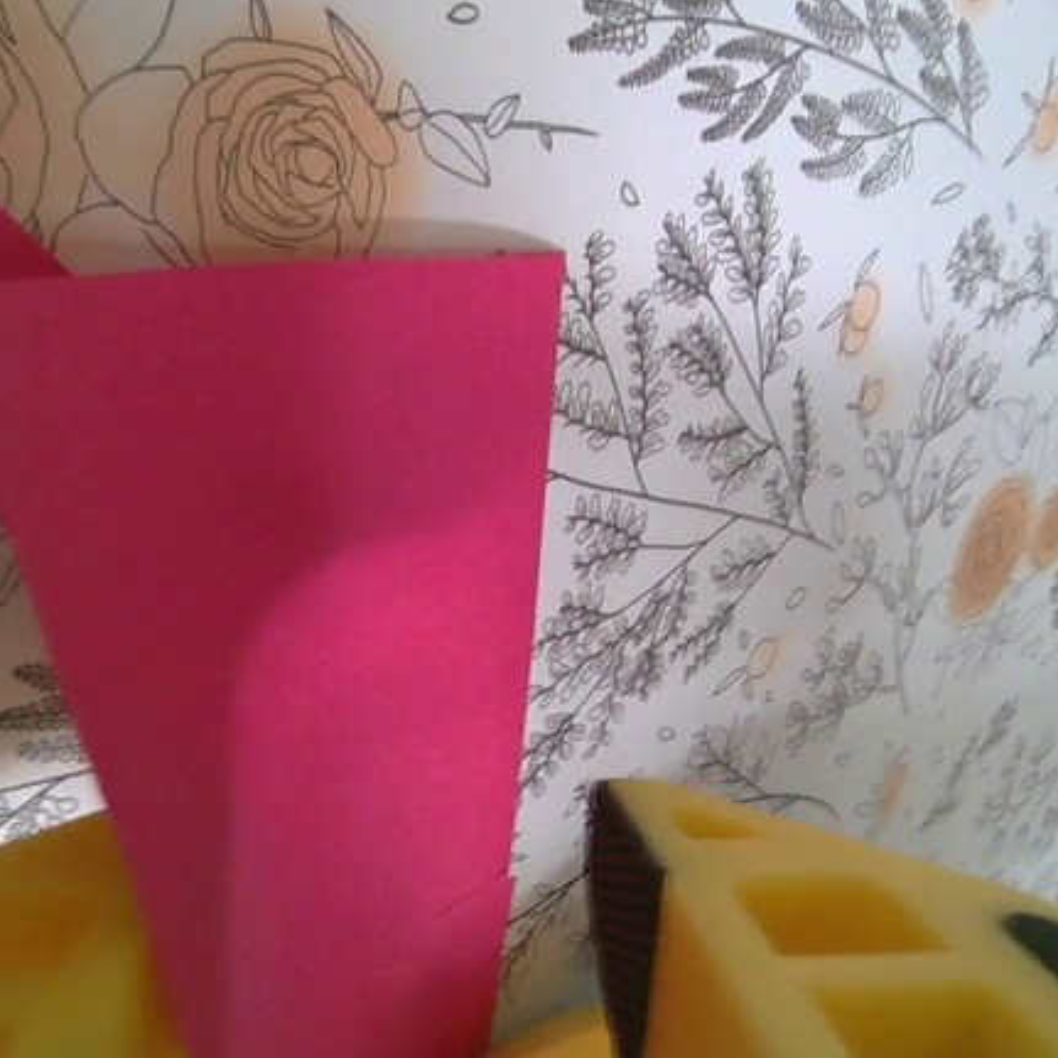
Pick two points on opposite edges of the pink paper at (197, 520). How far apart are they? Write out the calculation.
Actual span ≈ 6.0 cm
Opposite edges: (161, 965), (219, 268)
Span in the image = √((219 - 161)² + (965 - 268)²) = 699 px
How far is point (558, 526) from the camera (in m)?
0.141
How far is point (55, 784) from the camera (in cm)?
10.4
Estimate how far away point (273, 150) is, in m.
0.098
